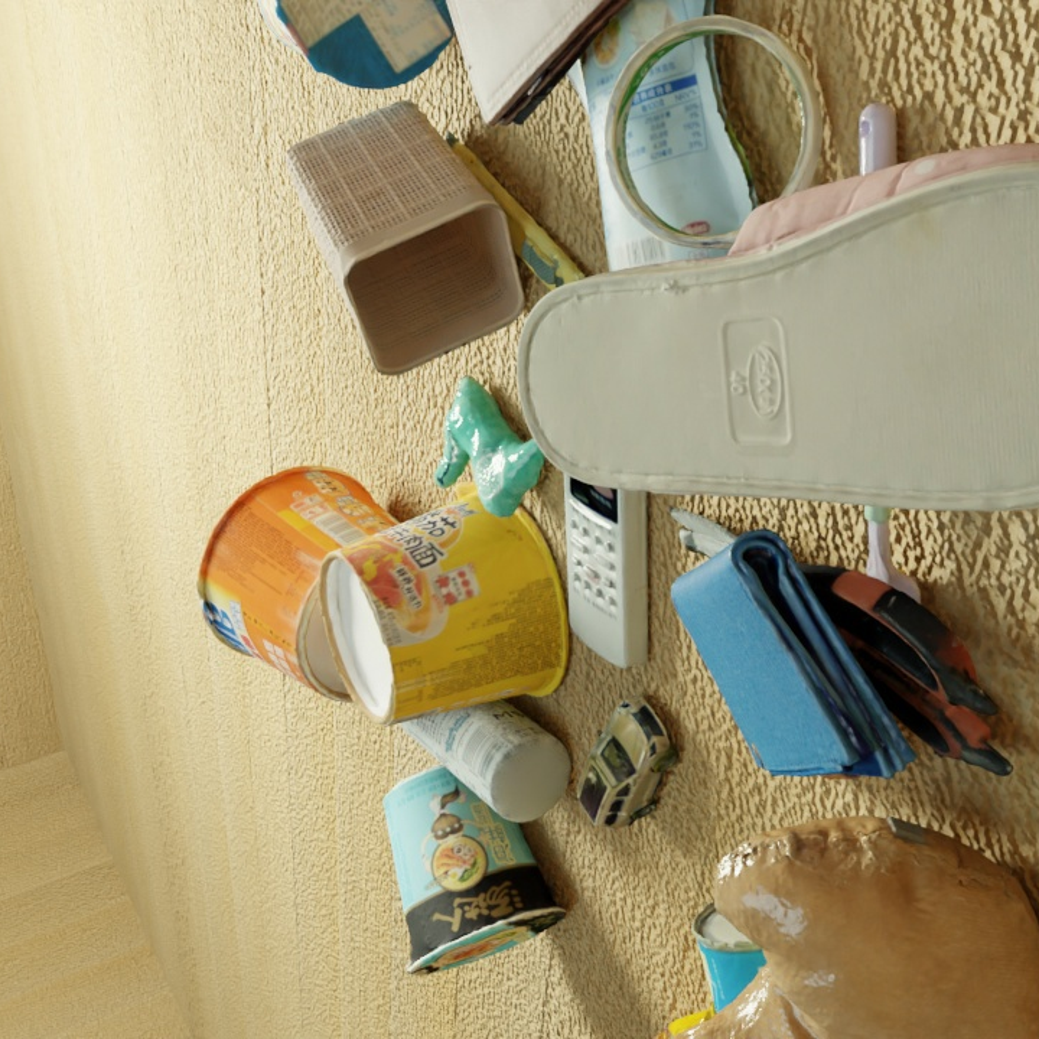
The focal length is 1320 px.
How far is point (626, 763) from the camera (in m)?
0.711
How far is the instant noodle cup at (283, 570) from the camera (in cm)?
91.5
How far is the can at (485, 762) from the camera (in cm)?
86.4
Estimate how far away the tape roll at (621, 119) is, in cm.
50.7
